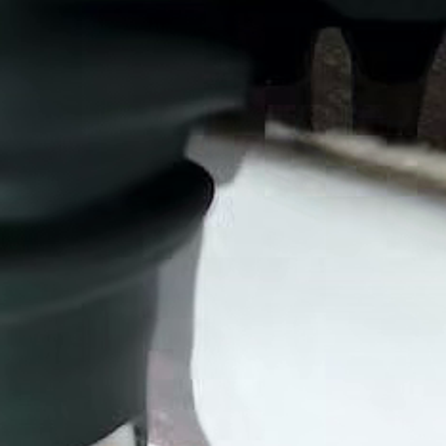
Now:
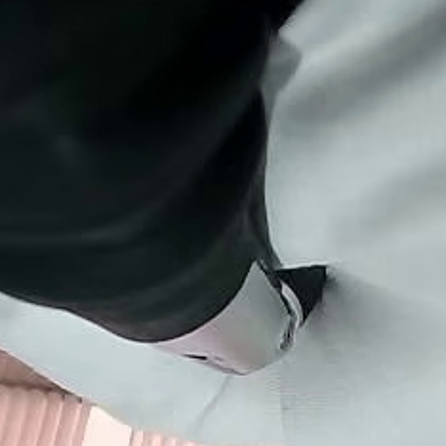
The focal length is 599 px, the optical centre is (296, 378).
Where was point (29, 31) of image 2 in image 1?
out of view
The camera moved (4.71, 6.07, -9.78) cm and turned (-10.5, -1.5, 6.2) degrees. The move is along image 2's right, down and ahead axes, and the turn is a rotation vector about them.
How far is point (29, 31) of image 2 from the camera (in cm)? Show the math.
In image 1: out of view, so can't triangulate
Depth by eye ≈ 9.5 cm
